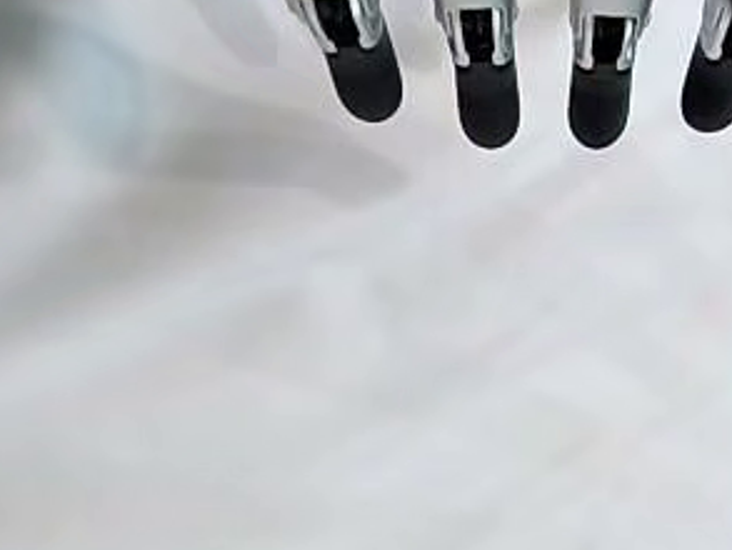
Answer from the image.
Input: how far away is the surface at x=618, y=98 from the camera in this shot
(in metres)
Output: It's roughly 0.167 m from the lens.
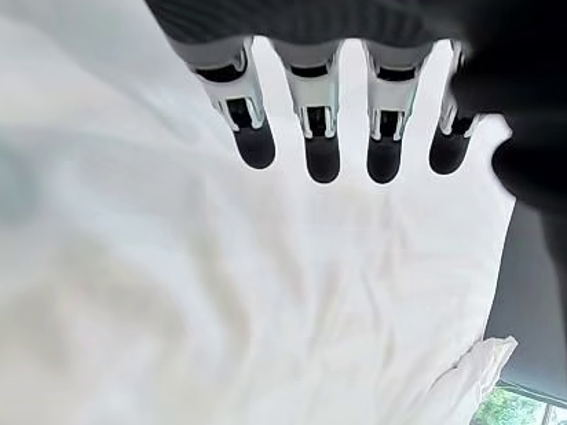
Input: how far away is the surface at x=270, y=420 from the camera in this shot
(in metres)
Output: It's roughly 0.300 m from the lens.
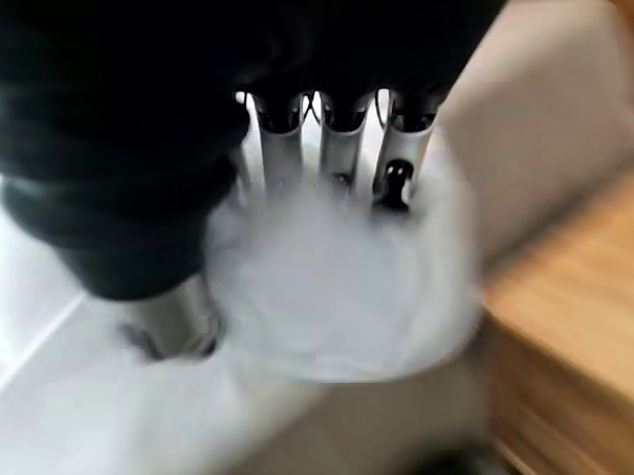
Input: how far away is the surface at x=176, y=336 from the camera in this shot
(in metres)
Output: It's roughly 0.110 m from the lens.
